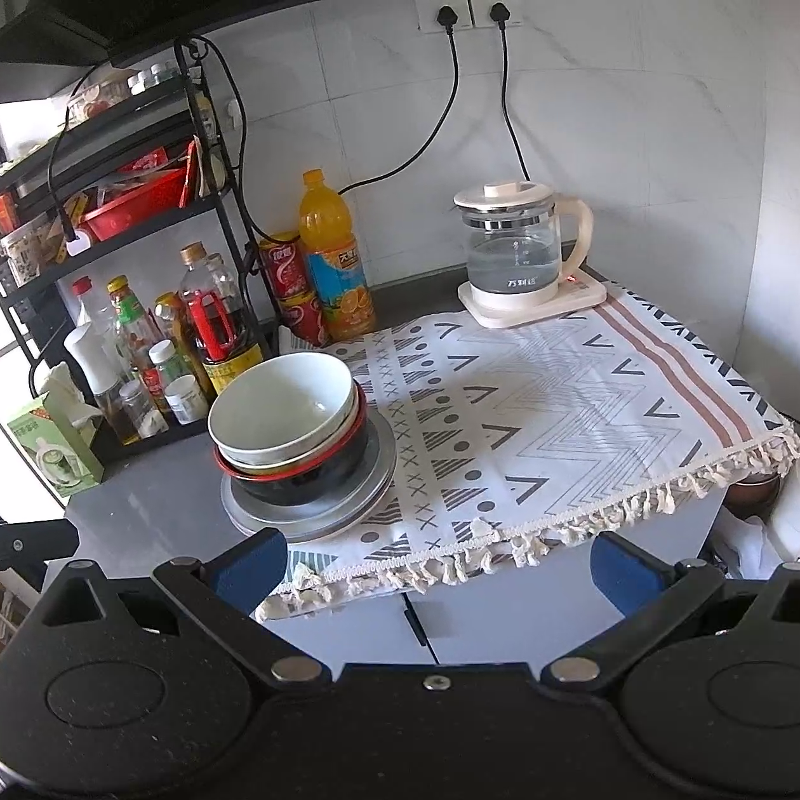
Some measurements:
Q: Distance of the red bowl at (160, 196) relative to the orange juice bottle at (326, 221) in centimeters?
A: 25.4
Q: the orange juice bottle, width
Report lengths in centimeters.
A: 8.0
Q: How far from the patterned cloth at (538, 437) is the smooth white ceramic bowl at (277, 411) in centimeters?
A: 30.1
